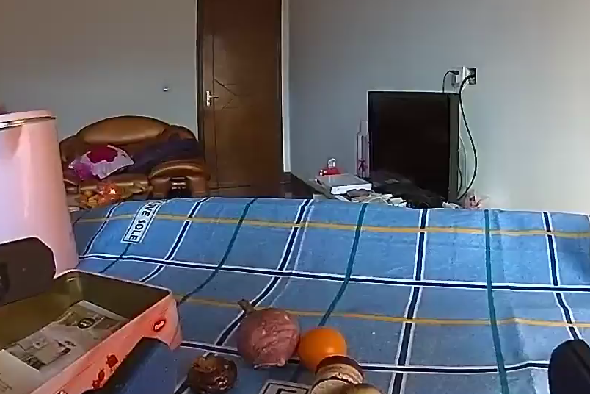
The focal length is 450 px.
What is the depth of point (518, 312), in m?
0.407
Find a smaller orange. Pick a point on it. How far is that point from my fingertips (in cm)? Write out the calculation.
Where the fingertips would meet: at (365, 336), depth ≈ 12.9 cm
Smaller orange: at (317, 343), depth ≈ 32.7 cm
Forward = object depth − fingertip depth = 32.7 − 12.9 = 19.8 cm
Right of the fingertips ≈ -3.4 cm
Down from the fingertips ≈ 6.2 cm
Total distance = √(forward² + right² + down²) = √(19.8² + (-3.4)² + 6.2²) = 21.0 cm
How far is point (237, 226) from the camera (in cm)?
56.5
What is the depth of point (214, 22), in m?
4.101
